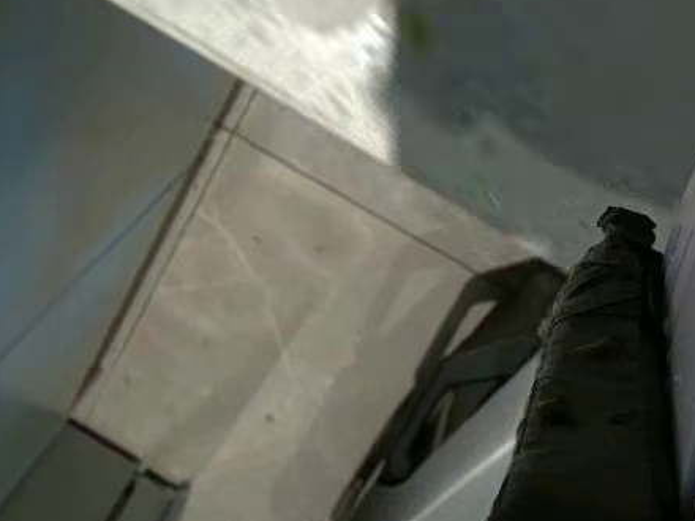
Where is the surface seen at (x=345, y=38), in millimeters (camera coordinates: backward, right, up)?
(-205, 1, 42)

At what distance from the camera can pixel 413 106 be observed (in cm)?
20.9

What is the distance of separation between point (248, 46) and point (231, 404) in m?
1.10

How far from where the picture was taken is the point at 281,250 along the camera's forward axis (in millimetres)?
1176

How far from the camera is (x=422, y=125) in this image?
0.21 meters

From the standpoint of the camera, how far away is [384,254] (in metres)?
1.16

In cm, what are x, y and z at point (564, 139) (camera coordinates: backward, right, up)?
(-20.7, 4.5, 2.5)

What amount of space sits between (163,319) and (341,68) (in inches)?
41.49

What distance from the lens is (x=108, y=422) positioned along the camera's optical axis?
1.31 meters

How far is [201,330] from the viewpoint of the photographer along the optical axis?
1.24 m

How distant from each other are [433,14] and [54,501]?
1.07 meters

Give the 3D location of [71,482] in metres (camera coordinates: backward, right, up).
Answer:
(-1.205, -0.299, -0.250)

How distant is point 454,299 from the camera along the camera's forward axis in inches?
46.23

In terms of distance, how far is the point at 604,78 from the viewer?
201 mm

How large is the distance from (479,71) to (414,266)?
96.0cm

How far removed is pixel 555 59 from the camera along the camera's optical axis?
0.20 metres
